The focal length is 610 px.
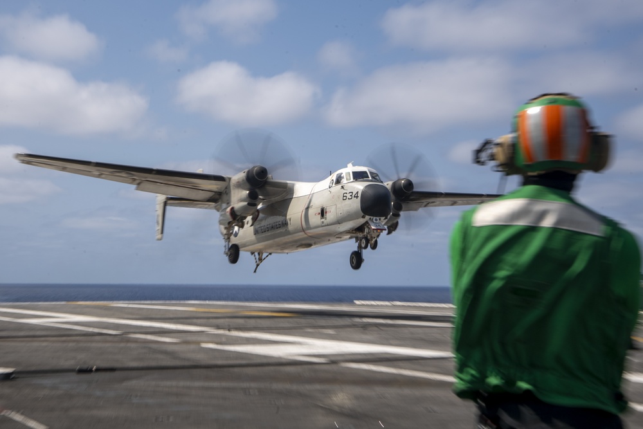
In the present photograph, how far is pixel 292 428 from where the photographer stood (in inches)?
225

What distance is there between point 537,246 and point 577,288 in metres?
0.20

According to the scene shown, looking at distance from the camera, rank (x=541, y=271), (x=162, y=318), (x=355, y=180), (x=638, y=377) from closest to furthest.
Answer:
(x=541, y=271) → (x=638, y=377) → (x=162, y=318) → (x=355, y=180)

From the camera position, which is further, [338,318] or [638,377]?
[338,318]

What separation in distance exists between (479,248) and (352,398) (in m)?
5.26

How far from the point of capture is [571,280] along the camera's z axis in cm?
221

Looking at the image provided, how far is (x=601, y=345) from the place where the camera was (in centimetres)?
226

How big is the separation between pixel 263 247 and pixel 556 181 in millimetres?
28486

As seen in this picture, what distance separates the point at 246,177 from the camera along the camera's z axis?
28.5 metres

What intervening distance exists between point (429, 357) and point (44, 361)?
6.64m

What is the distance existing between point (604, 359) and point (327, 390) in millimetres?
5760

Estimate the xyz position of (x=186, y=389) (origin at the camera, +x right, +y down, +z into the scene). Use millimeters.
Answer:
(-1712, 2213, 7719)

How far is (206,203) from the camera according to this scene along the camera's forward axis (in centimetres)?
3312

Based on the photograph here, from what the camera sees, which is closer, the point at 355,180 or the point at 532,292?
the point at 532,292

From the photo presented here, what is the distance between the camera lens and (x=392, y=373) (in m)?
9.21

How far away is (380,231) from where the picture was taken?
24.7 meters

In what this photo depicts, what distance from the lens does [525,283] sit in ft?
7.43

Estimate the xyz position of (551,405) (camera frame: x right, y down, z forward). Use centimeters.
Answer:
(85, 71, 226)

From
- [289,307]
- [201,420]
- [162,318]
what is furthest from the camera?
[289,307]

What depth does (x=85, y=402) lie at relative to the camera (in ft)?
22.3

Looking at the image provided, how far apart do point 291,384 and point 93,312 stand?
1818 centimetres

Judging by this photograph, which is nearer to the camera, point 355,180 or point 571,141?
point 571,141

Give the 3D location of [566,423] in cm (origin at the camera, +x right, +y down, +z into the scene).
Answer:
(90, 77, 223)
